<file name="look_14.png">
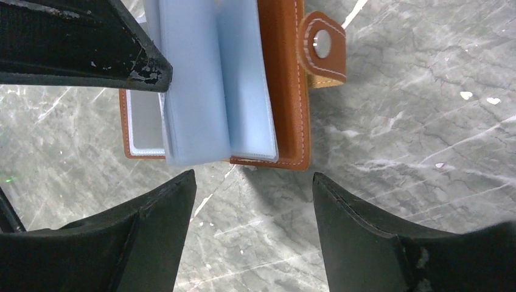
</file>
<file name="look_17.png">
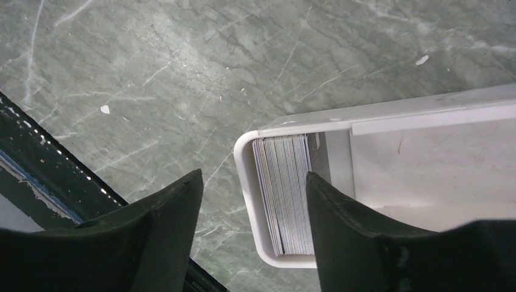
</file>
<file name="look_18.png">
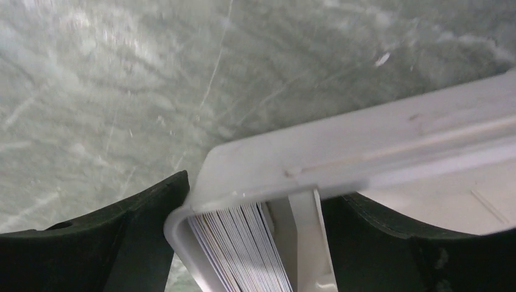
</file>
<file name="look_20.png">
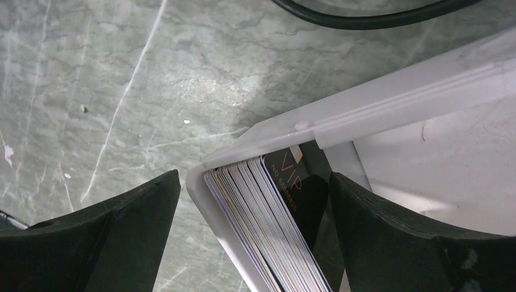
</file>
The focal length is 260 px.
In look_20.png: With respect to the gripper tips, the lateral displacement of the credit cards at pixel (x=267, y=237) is 0.8cm right.
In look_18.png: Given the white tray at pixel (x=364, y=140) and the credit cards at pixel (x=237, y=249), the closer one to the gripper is the credit cards.
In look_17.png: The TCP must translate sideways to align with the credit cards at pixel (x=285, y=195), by 2.0cm right.
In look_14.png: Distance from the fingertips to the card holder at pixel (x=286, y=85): 5.4cm.
